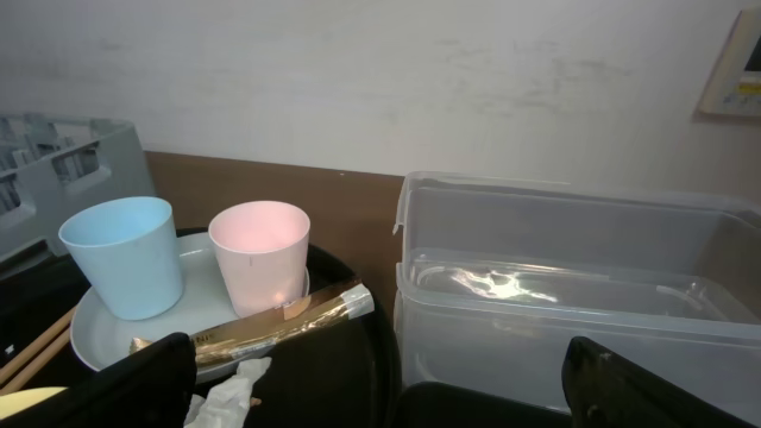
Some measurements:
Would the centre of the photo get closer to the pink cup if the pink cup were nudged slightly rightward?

yes

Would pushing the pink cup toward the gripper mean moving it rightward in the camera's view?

yes

